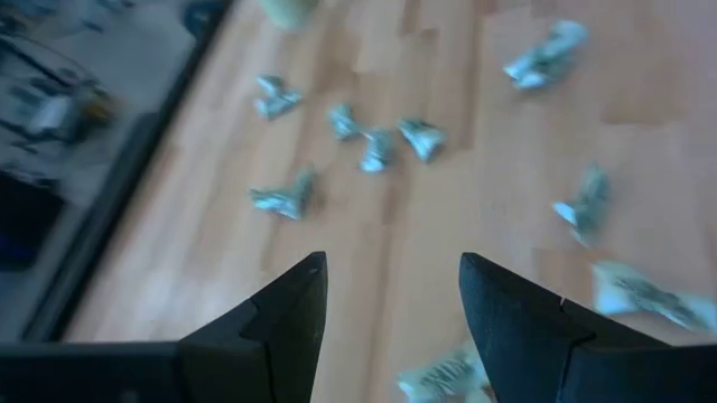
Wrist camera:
Q: Advance the TCP 140 mm along its approach direction: would it remain short of the others located at [375, 141]?
A: Yes.
